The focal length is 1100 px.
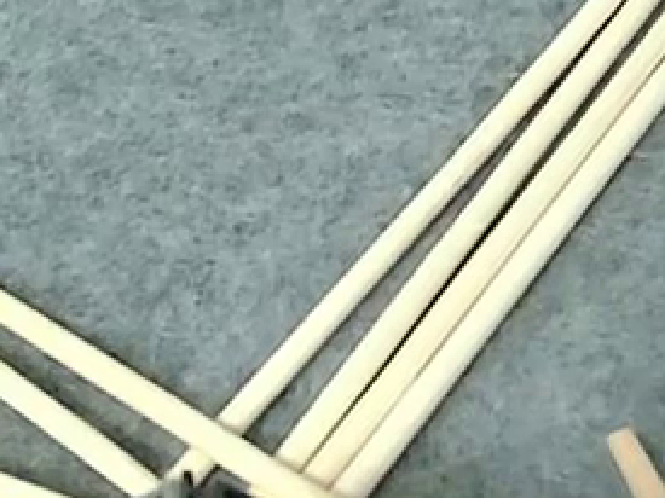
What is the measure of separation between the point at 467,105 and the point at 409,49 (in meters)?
0.017

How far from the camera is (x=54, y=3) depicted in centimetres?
22.1

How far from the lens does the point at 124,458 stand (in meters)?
0.167

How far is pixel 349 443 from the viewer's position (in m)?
0.168

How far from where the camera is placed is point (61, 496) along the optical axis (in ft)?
0.542

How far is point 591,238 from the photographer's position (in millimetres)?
185

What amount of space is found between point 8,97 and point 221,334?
0.068 m

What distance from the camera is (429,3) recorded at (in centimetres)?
21.3

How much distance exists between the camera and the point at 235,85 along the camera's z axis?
0.207 m

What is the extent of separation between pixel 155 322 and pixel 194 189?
27 millimetres

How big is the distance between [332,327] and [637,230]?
5.3 centimetres

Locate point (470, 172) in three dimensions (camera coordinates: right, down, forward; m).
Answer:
(0.024, -0.013, 0.191)

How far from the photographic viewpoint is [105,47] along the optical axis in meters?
0.214

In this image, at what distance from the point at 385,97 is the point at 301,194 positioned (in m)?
0.025

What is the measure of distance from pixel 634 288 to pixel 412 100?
0.052 metres

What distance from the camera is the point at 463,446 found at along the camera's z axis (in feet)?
0.560

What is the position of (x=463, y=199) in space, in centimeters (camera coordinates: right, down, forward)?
(2.2, -0.8, 18.9)

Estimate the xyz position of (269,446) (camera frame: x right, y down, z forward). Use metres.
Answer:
(-0.010, 0.031, 0.170)
